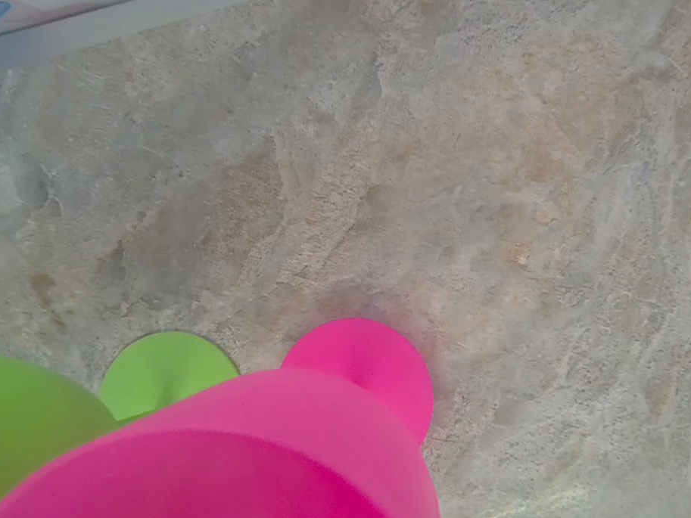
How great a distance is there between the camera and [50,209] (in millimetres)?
293

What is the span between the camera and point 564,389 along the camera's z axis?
0.776 ft

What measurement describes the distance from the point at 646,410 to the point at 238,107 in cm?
25.2

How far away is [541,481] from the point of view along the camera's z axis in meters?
0.235

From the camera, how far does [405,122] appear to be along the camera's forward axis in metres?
0.263

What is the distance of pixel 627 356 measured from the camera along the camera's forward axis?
23.2cm

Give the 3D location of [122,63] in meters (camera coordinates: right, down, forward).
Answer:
(-0.107, -0.091, 0.292)

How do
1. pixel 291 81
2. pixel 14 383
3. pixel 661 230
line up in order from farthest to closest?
pixel 291 81 → pixel 661 230 → pixel 14 383

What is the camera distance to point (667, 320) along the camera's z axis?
23.0 cm

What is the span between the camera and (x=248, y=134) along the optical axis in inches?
10.93

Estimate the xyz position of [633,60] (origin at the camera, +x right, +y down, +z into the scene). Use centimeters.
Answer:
(14.6, -9.5, 24.3)

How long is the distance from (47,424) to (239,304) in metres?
0.130

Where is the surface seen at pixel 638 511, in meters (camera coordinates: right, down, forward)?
(0.146, 0.119, 0.225)

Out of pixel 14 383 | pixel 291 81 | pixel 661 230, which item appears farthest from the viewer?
pixel 291 81

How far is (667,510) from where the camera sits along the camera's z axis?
22.2 cm

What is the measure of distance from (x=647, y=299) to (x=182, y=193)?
241 millimetres

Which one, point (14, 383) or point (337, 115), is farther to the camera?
point (337, 115)

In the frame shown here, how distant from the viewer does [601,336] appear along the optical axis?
9.27 inches

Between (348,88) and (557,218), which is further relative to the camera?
(348,88)

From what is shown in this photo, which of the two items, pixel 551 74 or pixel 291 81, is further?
pixel 291 81

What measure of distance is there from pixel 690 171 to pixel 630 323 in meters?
0.079

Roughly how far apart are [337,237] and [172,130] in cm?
9.7

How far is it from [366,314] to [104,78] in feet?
0.568
